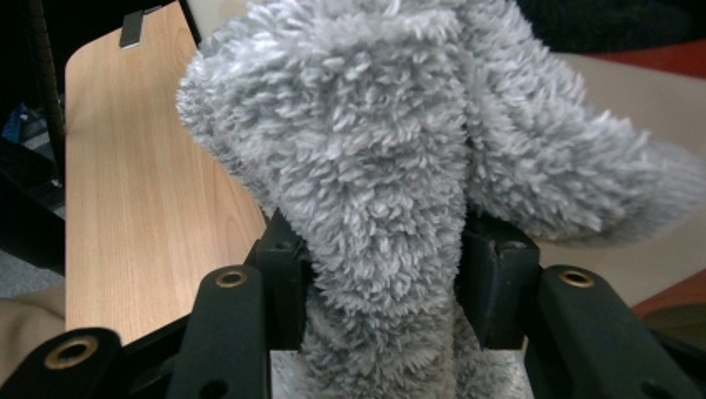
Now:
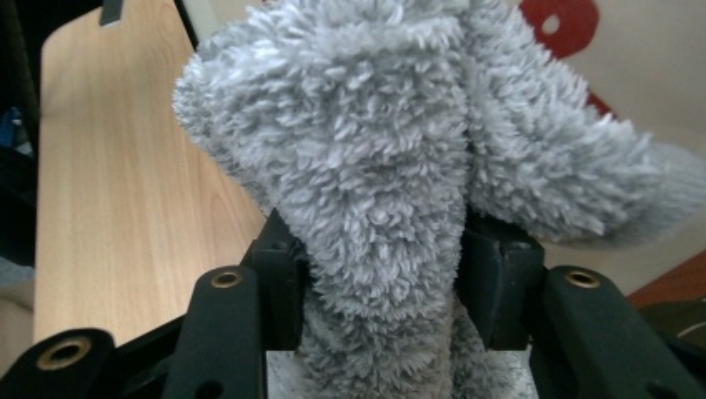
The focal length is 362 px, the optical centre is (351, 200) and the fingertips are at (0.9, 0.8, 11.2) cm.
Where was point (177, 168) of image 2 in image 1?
[194, 191]
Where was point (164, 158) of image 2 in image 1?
[182, 181]
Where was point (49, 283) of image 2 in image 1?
[78, 294]
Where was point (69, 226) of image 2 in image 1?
[95, 241]
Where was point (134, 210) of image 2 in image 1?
[154, 228]
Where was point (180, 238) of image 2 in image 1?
[198, 257]
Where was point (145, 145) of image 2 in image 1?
[165, 167]
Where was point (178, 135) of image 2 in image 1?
[195, 159]
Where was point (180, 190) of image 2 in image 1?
[198, 211]
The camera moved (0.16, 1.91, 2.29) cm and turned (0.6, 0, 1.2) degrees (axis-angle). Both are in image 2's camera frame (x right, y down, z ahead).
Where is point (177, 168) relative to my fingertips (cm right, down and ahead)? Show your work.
Match in image 1: (194, 191)
Lens distortion: small
Corrected for the turn = (194, 191) rotated by (-0.6, 0, -1.2) degrees = (194, 198)
Disparity in y = 198 - 168 = 30 px
Pixels from centre = 198 - 200 = -2 px
Depth = (focal length * move down - pixels from centre * move ahead) / disparity = (362 * 1.91 - (-2) * 2.29) / 30 = (691.42 - (-4.58)) / 30 = 696 / 30 = 23.2 cm
Right of the camera = (x - centre x) * depth / focal length = (177 - 351) * 23.2 / 362 = -11.2 cm
Down from the camera = (y - centre y) * depth / focal length = (168 - 200) * 23.2 / 362 = -2.1 cm
Offset = (right, down, depth) - fingertips = (-11.2, -2.1, 23.2) - (0.9, 0.8, 11.2) = (-12.1, -2.9, 12.0) cm
Between the fingers? no
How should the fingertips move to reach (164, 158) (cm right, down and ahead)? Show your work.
Match in image 1: (182, 181)
Lens distortion: small
Corrected for the turn = (182, 181) rotated by (-0.6, 0, -1.2) degrees = (182, 188)
Disparity in y = 188 - 158 = 30 px
Pixels from centre = 188 - 200 = -12 px
Depth = (focal length * move down - pixels from centre * move ahead) / disparity = (362 * 1.91 - (-12) * 2.29) / 30 = (691.42 - (-27.48)) / 30 = 718.9 / 30 = 24.0 cm
Right of the camera = (x - centre x) * depth / focal length = (164 - 351) * 24.0 / 362 = -12.4 cm
Down from the camera = (y - centre y) * depth / focal length = (158 - 200) * 24.0 / 362 = -2.8 cm
Offset = (right, down, depth) - fingertips = (-12.4, -2.8, 24.0) - (0.9, 0.8, 11.2) = (-13.3, -3.6, 12.8) cm
Between the fingers? no
